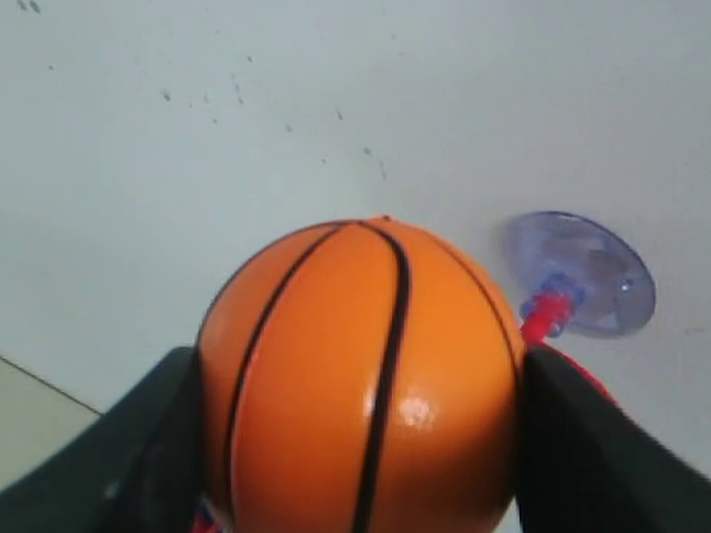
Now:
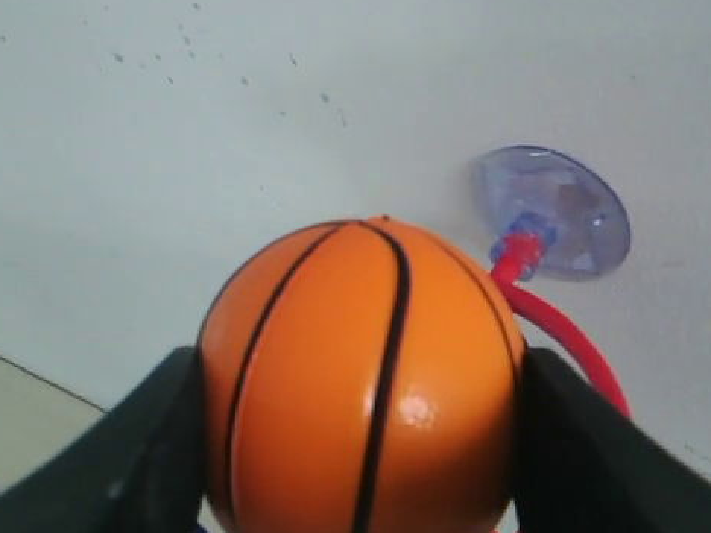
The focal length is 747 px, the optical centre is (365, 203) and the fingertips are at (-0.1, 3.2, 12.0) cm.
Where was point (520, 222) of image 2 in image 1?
[550, 282]
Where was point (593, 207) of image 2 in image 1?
[621, 273]
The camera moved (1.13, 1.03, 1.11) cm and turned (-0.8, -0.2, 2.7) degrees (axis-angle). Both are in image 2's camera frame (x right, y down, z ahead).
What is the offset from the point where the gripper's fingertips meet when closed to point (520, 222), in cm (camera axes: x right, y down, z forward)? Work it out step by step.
Match in image 1: (550, 282)
Lens distortion: small
Without the rotation = (550, 282) rotated by (0.8, 0.2, -2.7) degrees = (556, 263)
Shift in y = 263 - 222 = 41 px
Pixels from centre = 263 - 203 = 60 px
Depth = (focal length * move down - pixels from centre * move ahead) / shift = (747 * 1.03 - 60 * 1.11) / 41 = (769.41 - 66.6) / 41 = 702.81 / 41 = 17.1 cm
Right of the camera = (x - centre x) * depth / focal length = (520 - 365) * 17.1 / 747 = 3.5 cm
Down from the camera = (y - centre y) * depth / focal length = (222 - 203) * 17.1 / 747 = 0.4 cm
Offset = (right, down, depth) - fingertips = (3.5, 0.4, 17.1) - (-0.1, 3.2, 12.0) = (3.6, -2.8, 5.1) cm
Is that point where the fingertips would close? no
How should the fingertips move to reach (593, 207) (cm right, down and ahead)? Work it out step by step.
Match in image 1: (621, 273)
Lens distortion: small
Without the rotation = (621, 273) rotated by (0.8, 0.2, -2.7) degrees = (626, 250)
Shift in y = 250 - 207 = 43 px
Pixels from centre = 250 - 203 = 47 px
Depth = (focal length * move down - pixels from centre * move ahead) / shift = (747 * 1.03 - 47 * 1.11) / 43 = (769.41 - 52.17) / 43 = 717.24 / 43 = 16.7 cm
Right of the camera = (x - centre x) * depth / focal length = (593 - 365) * 16.7 / 747 = 5.1 cm
Down from the camera = (y - centre y) * depth / focal length = (207 - 203) * 16.7 / 747 = 0.1 cm
Offset = (right, down, depth) - fingertips = (5.1, 0.1, 16.7) - (-0.1, 3.2, 12.0) = (5.2, -3.1, 4.7) cm
Is that point where the fingertips would close? no
